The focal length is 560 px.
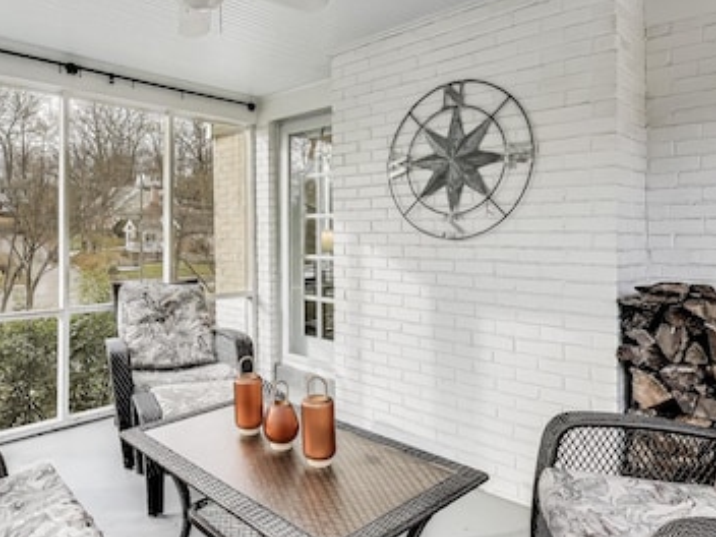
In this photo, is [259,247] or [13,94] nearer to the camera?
[13,94]

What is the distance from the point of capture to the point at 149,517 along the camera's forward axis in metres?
2.49

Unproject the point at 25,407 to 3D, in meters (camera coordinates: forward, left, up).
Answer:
(3.48, 2.23, -0.93)

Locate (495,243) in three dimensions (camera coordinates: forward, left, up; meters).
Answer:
(3.02, -0.68, 0.13)

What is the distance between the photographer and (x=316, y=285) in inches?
183

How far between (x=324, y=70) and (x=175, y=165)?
4.48ft

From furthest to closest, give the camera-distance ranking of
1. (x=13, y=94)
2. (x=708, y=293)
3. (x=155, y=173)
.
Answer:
(x=155, y=173), (x=13, y=94), (x=708, y=293)

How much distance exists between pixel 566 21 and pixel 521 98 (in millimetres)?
372

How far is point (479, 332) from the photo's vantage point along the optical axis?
10.1 feet

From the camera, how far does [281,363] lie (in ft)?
15.7

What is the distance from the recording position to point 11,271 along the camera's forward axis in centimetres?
341

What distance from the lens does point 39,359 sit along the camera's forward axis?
3.58 metres

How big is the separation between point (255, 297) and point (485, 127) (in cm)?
260

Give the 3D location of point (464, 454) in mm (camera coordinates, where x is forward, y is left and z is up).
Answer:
(3115, -554, -1010)

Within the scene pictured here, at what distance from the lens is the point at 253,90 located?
4.57m

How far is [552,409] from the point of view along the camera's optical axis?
2820mm

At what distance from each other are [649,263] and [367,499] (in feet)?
6.64

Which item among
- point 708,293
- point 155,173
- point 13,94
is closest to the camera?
point 708,293

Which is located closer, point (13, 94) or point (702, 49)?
point (702, 49)

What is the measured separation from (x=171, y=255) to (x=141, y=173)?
2.19 ft

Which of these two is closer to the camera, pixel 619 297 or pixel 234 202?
pixel 619 297

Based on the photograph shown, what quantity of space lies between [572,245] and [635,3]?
1.16 metres

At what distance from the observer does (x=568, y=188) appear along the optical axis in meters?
2.79
